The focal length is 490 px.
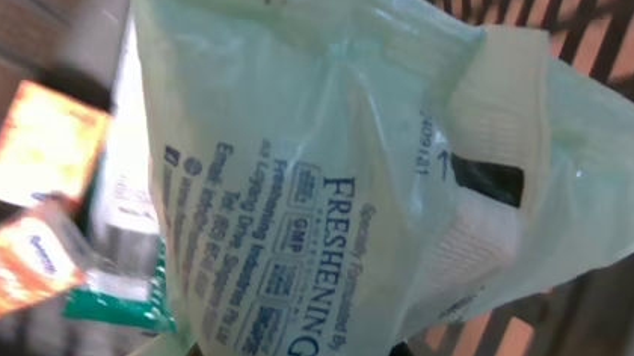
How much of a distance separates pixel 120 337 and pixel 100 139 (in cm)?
14.0

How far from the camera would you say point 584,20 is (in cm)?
21.7

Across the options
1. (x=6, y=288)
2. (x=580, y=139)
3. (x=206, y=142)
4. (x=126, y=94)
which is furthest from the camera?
(x=126, y=94)

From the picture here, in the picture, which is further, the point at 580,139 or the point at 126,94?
the point at 126,94

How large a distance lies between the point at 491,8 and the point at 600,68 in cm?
10.0

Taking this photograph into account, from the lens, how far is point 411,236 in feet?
0.24

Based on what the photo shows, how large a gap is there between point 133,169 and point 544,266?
0.950 feet

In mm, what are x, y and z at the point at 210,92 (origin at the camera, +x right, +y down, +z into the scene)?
(-15, -12, 67)

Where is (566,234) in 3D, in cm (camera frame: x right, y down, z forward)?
(4.7, 1.0, 9.5)

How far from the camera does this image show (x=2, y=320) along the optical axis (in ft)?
1.08

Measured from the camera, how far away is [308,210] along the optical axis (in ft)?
0.23

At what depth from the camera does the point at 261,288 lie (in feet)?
0.23

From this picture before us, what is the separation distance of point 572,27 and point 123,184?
27.9cm

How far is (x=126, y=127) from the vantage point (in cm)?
32.8

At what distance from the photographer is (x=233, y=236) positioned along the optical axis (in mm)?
68

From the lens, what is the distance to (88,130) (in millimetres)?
305

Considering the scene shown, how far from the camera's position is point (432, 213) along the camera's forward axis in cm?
7.7

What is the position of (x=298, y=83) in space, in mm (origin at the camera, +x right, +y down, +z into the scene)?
(-3, -13, 69)

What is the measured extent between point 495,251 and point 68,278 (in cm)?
29.0

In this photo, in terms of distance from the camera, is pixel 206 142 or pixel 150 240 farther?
pixel 150 240

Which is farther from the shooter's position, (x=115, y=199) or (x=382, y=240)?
(x=115, y=199)

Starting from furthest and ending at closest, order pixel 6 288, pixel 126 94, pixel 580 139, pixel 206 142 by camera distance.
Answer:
1. pixel 126 94
2. pixel 6 288
3. pixel 580 139
4. pixel 206 142
